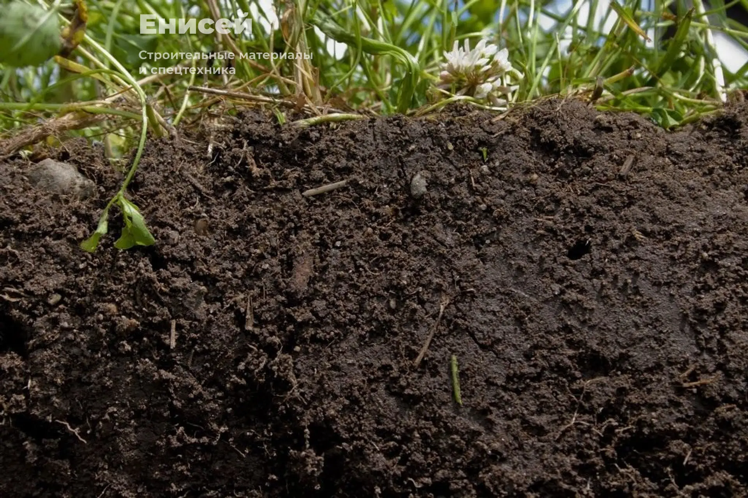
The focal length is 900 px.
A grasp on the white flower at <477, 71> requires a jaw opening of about 22 mm.
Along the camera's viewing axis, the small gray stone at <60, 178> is 239 mm out.
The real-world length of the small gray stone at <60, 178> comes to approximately 18 mm.
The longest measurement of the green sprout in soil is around 13 mm.
